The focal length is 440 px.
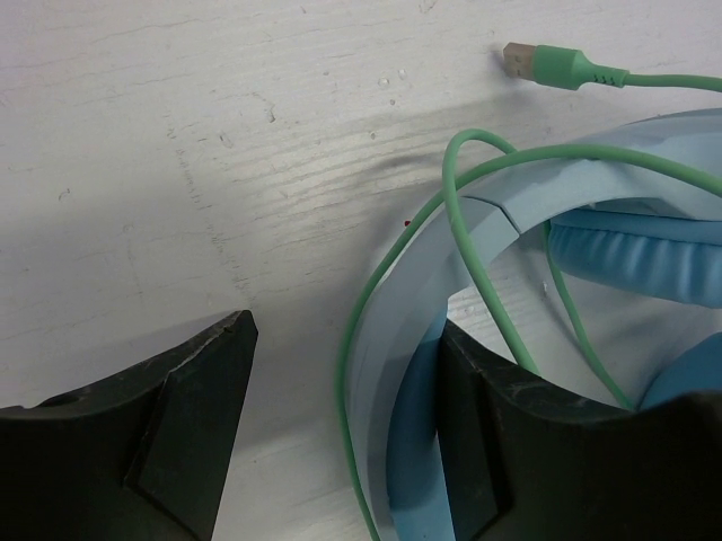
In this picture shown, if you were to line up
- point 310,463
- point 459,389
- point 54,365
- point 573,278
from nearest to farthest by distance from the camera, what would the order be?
point 459,389 → point 54,365 → point 310,463 → point 573,278

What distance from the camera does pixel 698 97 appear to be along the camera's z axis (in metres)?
0.193

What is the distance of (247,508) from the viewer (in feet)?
0.527

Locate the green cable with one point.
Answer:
(455,223)

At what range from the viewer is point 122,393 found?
81mm

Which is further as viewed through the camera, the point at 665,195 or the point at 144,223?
the point at 144,223

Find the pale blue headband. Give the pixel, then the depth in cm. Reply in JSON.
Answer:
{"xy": [419, 293], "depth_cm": 11.0}

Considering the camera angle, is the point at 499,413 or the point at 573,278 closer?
the point at 499,413

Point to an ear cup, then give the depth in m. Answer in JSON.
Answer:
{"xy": [643, 265], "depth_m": 0.125}

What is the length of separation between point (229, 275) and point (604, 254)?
119 mm

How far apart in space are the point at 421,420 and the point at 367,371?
21mm

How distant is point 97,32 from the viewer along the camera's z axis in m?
0.132

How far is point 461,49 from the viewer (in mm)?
162

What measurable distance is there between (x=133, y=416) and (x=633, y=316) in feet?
0.670

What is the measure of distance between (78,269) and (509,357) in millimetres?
160

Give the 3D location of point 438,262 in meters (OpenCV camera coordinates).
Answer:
(0.021, -0.003, 0.109)

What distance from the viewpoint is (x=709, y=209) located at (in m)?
0.112

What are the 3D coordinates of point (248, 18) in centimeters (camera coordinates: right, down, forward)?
(-3.4, -8.3, 14.2)

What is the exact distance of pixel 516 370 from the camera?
93 millimetres

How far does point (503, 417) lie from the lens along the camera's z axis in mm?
71
